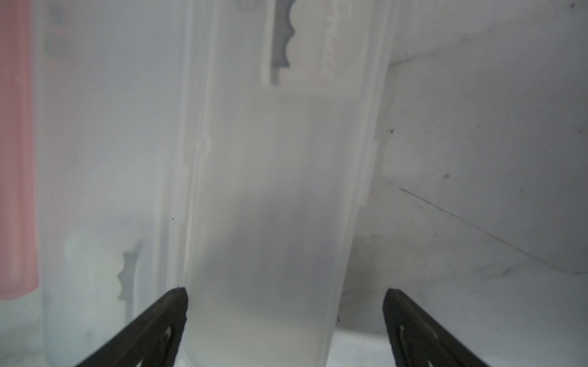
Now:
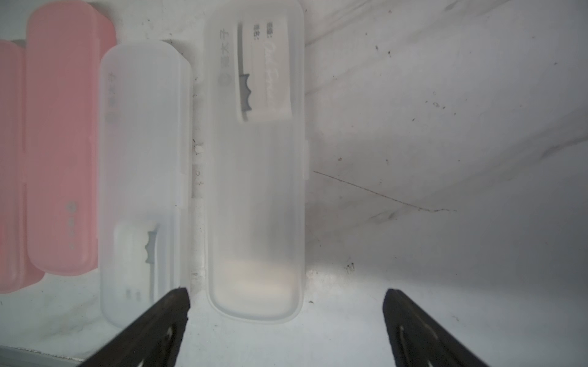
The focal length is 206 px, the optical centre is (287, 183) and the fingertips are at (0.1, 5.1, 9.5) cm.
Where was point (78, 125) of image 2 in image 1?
out of view
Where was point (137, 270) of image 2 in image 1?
[105, 307]
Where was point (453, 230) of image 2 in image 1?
out of view
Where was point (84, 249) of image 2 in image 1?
[16, 262]
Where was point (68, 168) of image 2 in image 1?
out of view
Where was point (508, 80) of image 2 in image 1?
out of view
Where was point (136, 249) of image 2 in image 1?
[103, 277]
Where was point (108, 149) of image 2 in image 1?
[50, 104]
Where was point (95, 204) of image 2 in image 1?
[29, 195]
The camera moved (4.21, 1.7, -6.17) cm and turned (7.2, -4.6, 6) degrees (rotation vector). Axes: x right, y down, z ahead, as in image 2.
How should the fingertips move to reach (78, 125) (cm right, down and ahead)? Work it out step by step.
Same point in image 1: out of view, so can't triangulate
Estimated depth ≈ 17.4 cm
Right of the camera ≈ -17.7 cm
Down from the camera ≈ -4.6 cm
Offset = (right, down, depth) - fingertips = (-17.7, -4.6, 17.4) - (0.1, 5.1, 9.5) = (-17.8, -9.7, 7.9) cm
Is that point where the fingertips would close? no
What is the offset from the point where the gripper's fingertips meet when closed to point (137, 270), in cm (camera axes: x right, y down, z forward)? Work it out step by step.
Same point in image 1: (105, 307)
Lens distortion: small
With the camera's turn undone = (105, 307) rotated by (-7.2, 4.6, -6) degrees = (133, 354)
Parallax in y = 354 - 270 = 84 px
Pixels from centre = 354 - 183 = 171 px
Depth = (focal length * move down - pixels from centre * move ahead) / parallax = (206 * 1.7 - 171 * (-6.17)) / 84 = (350.2 - (-1055.07)) / 84 = 1405.27 / 84 = 16.7 cm
Right of the camera ≈ -12.1 cm
Down from the camera ≈ 6.6 cm
Offset = (right, down, depth) - fingertips = (-12.1, 6.6, 16.7) - (0.1, 5.1, 9.5) = (-12.2, 1.5, 7.2) cm
Is that point where the fingertips would close? no
